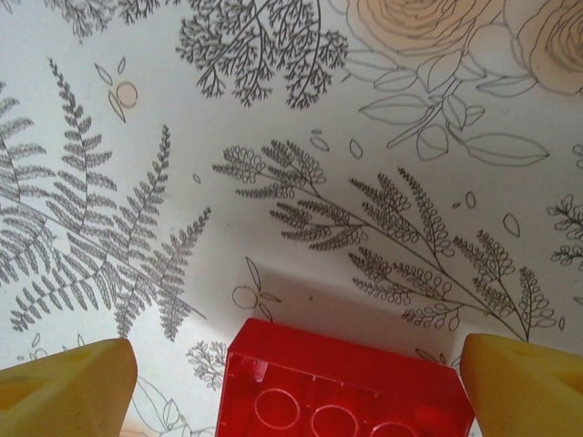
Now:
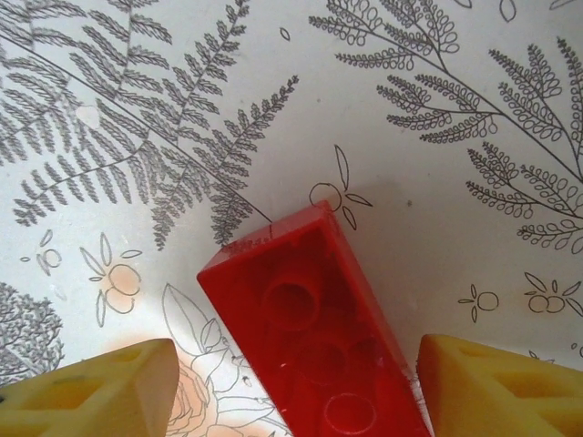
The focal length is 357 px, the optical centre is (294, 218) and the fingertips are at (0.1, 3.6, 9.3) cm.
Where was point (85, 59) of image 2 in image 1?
[56, 205]
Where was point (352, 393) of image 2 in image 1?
out of view
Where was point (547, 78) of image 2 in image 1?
[397, 197]
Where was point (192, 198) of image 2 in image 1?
[144, 303]
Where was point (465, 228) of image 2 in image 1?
[359, 315]
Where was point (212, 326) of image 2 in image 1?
[171, 406]
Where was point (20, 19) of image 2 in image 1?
[10, 181]
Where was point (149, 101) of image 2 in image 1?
[105, 232]
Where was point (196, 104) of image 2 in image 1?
[139, 232]
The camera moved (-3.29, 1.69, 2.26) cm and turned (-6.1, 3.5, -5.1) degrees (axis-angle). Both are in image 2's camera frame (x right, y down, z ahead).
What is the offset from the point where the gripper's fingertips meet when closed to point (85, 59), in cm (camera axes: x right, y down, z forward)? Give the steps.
In image 1: (56, 205)
Lens distortion: small
Without the rotation = (56, 205) rotated by (6.1, -3.5, 5.1) degrees = (24, 142)
Parallax in y = 142 - 59 = 83 px
Pixels from centre = 142 - 218 = -76 px
Depth = (focal length · move down - pixels from centre · move ahead) / parallax = (357 · 1.69 - (-76) · 2.26) / 83 = (603.33 - (-171.76)) / 83 = 775.09 / 83 = 9.3 cm
Right of the camera = (x - centre x) · depth / focal length = (85 - 294) · 9.3 / 357 = -5.4 cm
Down from the camera = (y - centre y) · depth / focal length = (59 - 218) · 9.3 / 357 = -4.1 cm
Offset = (right, down, depth) - fingertips = (-5.4, -4.1, 9.3) - (0.1, 3.6, 9.3) = (-5.5, -7.7, 0.0) cm
Between the fingers? no
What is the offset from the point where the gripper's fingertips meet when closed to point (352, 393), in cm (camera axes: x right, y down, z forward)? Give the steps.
In image 1: out of view, so can't triangulate
Depth by eye ≈ 8.1 cm
Right of the camera = (x - centre x) · depth / focal length = (352 - 294) · 8.1 / 357 = 1.3 cm
Down from the camera = (y - centre y) · depth / focal length = (393 - 218) · 8.1 / 357 = 4.0 cm
Offset = (right, down, depth) - fingertips = (1.3, 4.0, 8.1) - (0.1, 3.6, 9.3) = (1.2, 0.4, -1.2) cm
Between the fingers? yes
